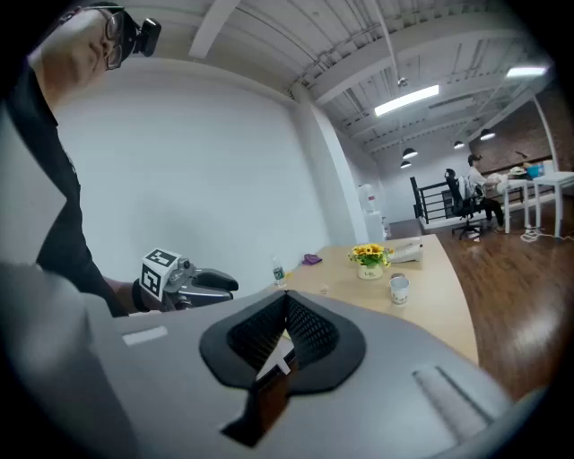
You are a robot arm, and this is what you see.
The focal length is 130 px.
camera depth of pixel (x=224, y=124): 84.0 cm.
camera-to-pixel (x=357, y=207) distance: 168.1 cm.
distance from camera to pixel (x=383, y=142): 364.8 cm.
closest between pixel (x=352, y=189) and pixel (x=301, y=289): Pixel (x=301, y=289).
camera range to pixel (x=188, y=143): 65.8 cm.
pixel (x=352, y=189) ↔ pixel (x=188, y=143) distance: 176.6 cm.
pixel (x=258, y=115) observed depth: 109.4 cm.
